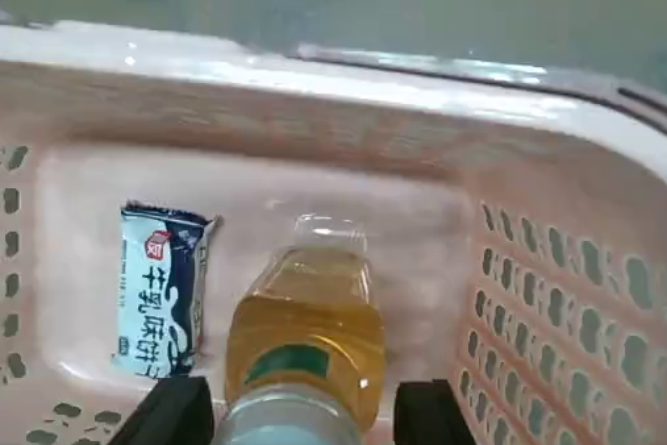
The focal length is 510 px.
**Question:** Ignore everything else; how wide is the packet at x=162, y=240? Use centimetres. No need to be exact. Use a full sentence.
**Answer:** The real-world width of the packet at x=162, y=240 is close to 4 cm.

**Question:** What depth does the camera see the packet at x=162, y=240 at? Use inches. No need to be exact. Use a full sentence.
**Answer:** The distance from the camera to the packet at x=162, y=240 is 10 in.

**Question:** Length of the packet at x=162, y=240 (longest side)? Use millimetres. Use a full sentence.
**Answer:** The overall length of the packet at x=162, y=240 works out to 89 mm.

